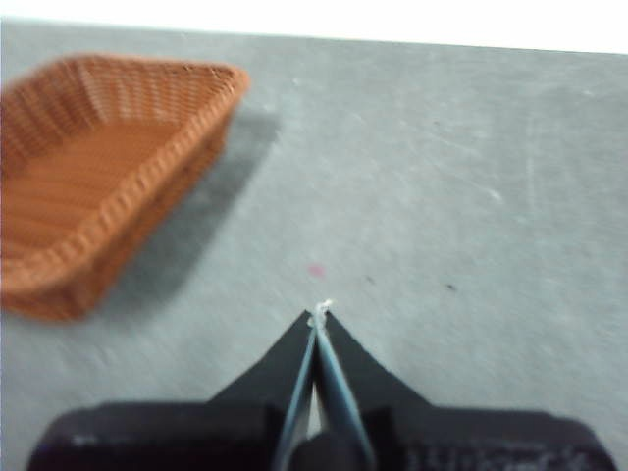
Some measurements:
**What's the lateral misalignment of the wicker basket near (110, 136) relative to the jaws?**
Left 19.8 centimetres.

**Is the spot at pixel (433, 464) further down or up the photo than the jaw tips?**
Down.

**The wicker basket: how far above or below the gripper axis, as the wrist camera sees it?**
Up 0.6 centimetres.

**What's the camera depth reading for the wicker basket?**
About 41.9 centimetres.

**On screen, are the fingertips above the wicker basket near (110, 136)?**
No.

